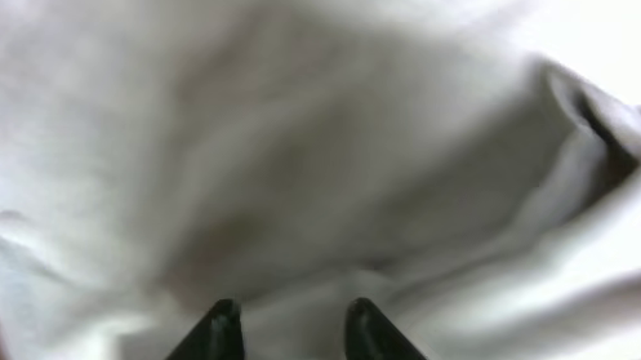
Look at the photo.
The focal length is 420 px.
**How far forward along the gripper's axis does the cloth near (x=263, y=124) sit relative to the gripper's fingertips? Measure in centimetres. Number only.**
4.6

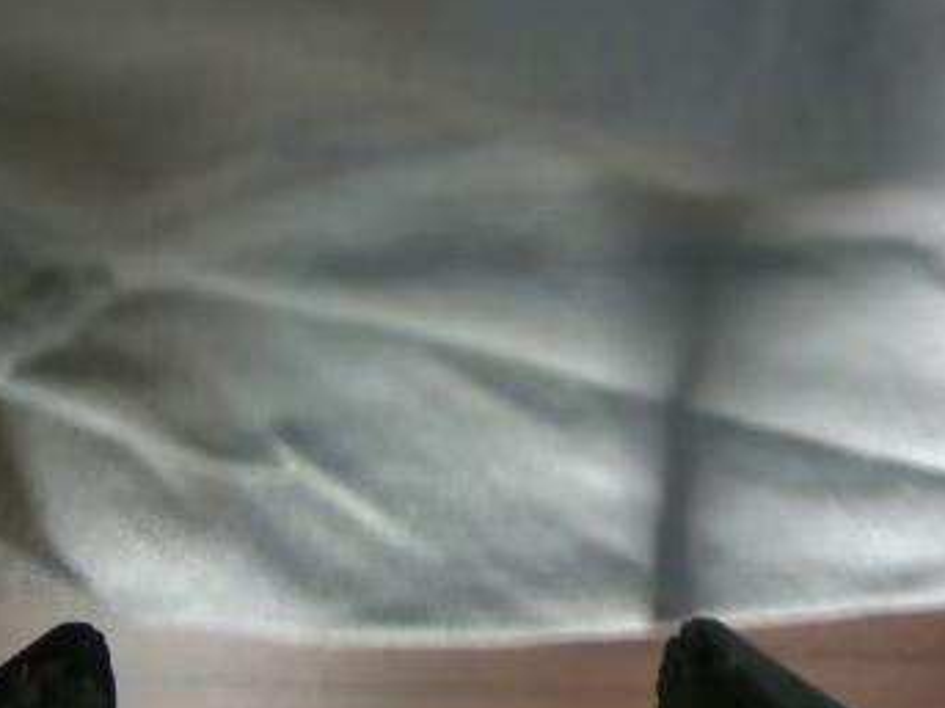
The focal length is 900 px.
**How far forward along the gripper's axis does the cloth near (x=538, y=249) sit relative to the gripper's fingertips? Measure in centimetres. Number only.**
1.1

